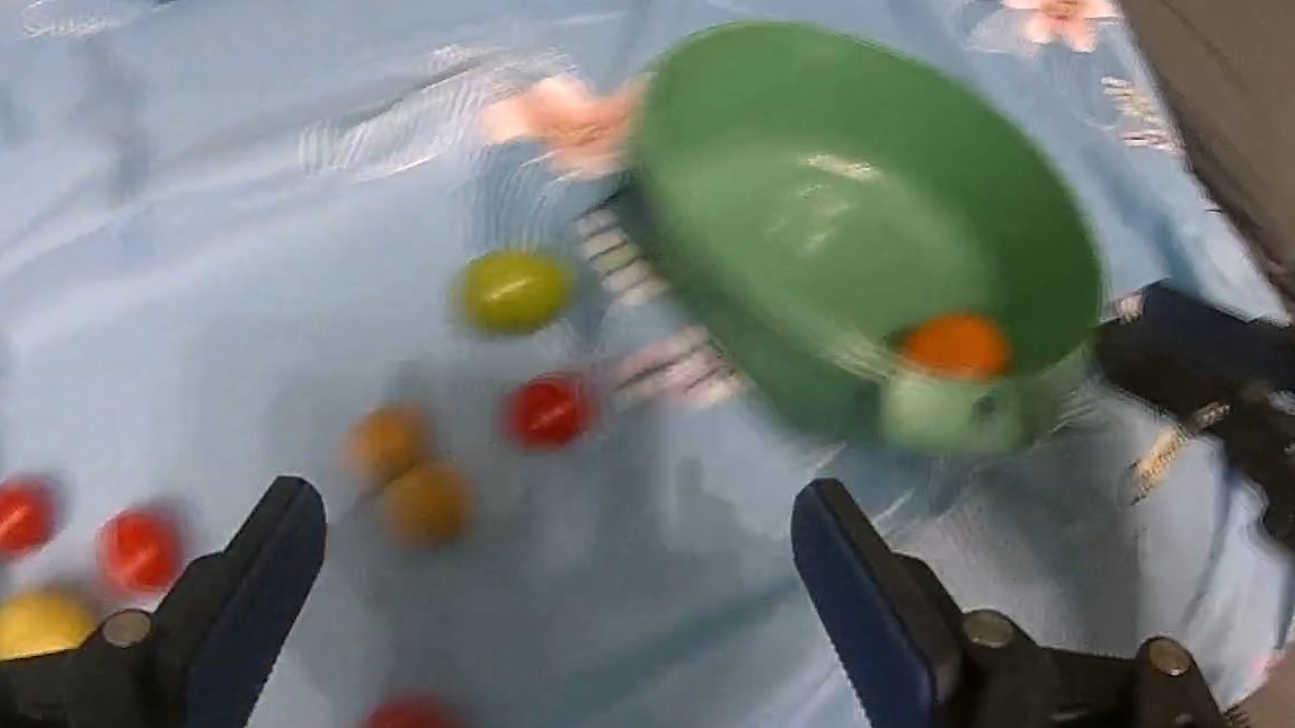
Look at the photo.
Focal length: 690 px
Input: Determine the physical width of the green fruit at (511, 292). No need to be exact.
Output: about 4 cm
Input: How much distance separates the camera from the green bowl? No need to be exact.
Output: about 33 cm
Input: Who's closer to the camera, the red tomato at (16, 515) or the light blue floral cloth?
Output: the red tomato
